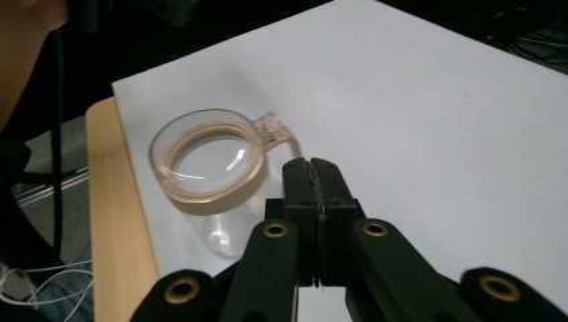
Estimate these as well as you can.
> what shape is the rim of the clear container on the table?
the rim is round.
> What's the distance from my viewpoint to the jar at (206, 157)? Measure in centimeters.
22.5
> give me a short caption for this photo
black gripper beside a clear container on a white surface
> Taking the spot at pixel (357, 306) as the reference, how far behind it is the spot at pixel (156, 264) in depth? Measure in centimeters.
20.0
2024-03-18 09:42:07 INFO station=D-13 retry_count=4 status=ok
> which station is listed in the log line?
the station listed is D-13.
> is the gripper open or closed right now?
the gripper looks closed, with its fingertips pressed together.
